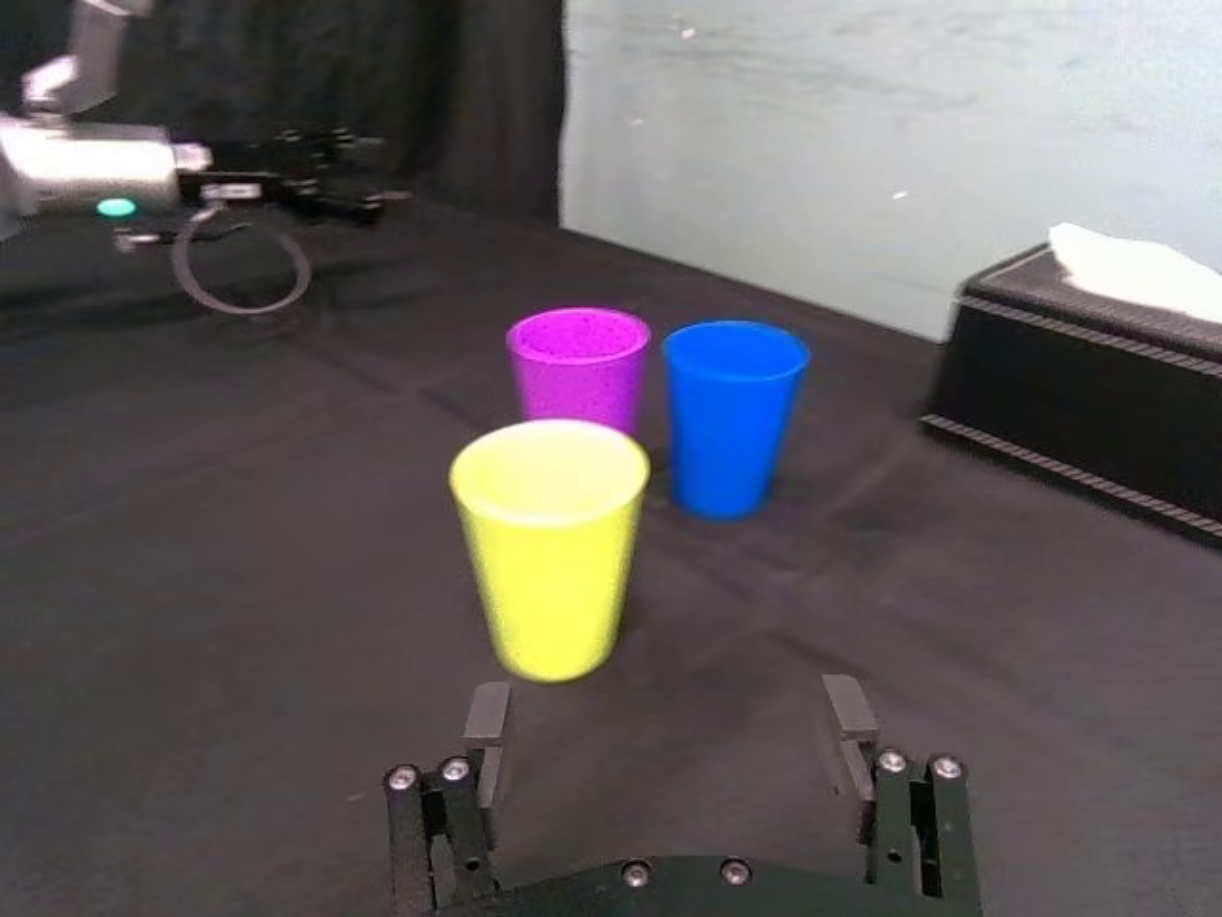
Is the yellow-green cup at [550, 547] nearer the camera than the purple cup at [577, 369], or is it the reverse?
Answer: The yellow-green cup
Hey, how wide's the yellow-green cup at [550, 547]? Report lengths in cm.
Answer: 5.8 cm
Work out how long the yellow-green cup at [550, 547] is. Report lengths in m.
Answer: 0.095 m
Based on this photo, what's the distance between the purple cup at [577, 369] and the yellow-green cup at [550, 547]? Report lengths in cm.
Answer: 11.8 cm
